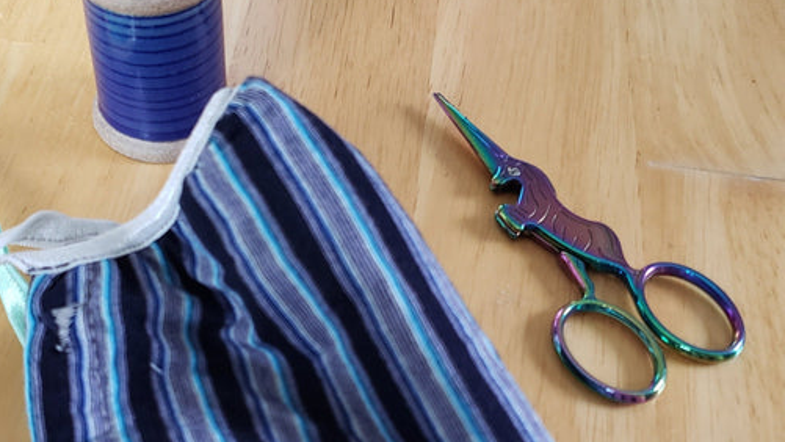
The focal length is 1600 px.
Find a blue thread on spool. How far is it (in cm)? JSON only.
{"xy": [154, 54], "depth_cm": 34.9}
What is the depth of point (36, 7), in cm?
40.7
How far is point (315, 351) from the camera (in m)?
0.31
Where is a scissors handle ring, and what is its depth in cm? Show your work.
Position in the image: (593, 380)
Edges: (558, 311), (660, 391)
Size in the image = √((660 - 558)² + (391 - 311)²) = 130 px
Physical size ≈ 2.7 cm
Distance = focal length × physical size / size in the image = 1600 × 2.7 / 130 = 33.2 cm
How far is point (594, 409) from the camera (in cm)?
32.6
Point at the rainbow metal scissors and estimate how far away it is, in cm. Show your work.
Position in the image: (594, 256)
Edges: (434, 96), (726, 359)
Size in the image = √((726 - 434)² + (359 - 96)²) = 393 px
Physical size ≈ 8.6 cm
Distance = focal length × physical size / size in the image = 1600 × 8.6 / 393 = 35.0 cm
